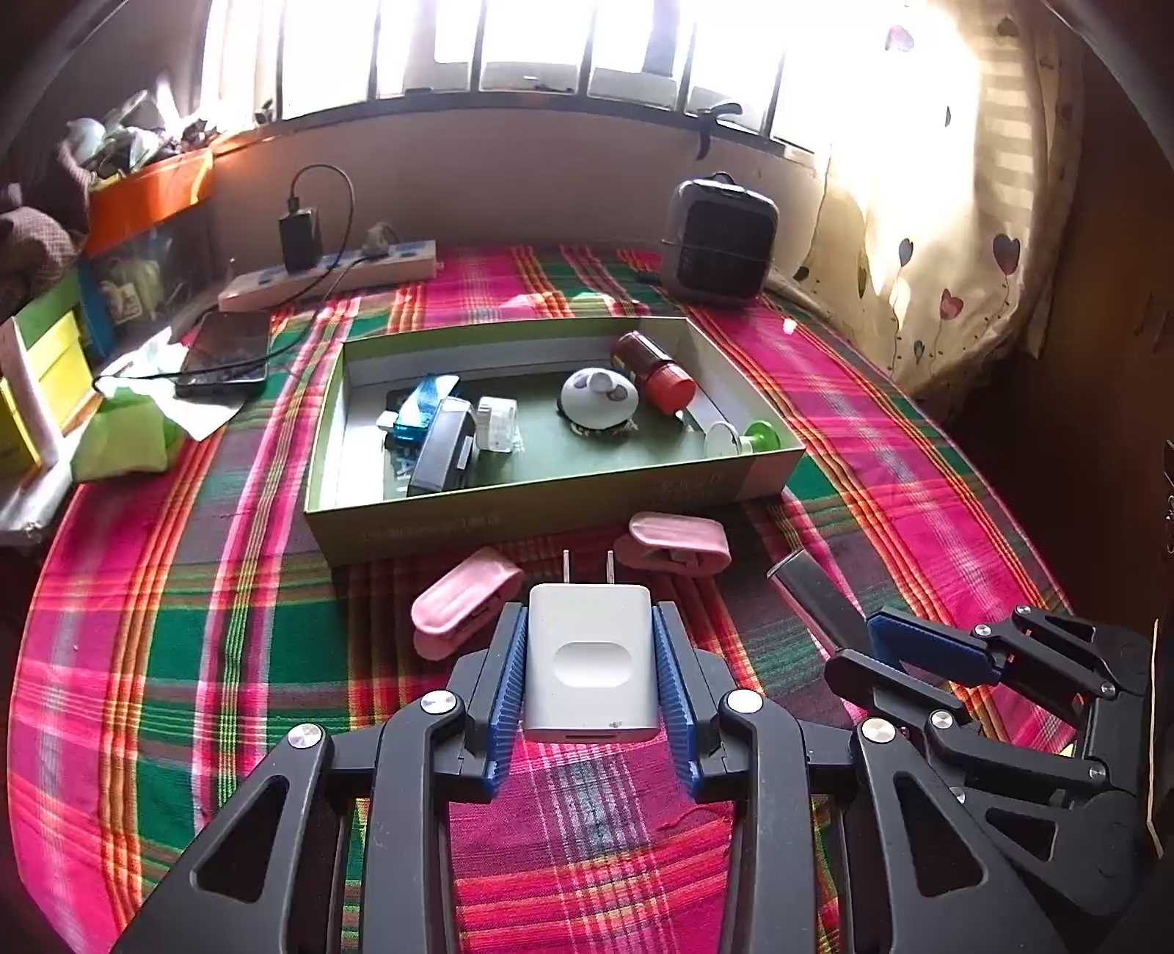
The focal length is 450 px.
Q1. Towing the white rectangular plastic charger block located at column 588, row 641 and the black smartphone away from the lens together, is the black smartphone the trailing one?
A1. No

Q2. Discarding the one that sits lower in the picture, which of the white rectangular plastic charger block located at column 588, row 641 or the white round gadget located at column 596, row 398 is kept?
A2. The white round gadget

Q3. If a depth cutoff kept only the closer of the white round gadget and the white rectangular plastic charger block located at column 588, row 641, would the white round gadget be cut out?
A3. Yes

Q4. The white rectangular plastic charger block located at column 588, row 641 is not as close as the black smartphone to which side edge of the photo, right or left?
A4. Left

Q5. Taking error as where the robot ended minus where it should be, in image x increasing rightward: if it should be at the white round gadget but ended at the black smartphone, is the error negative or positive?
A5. Negative

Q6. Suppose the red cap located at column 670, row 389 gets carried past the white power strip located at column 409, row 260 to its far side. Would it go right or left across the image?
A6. Left

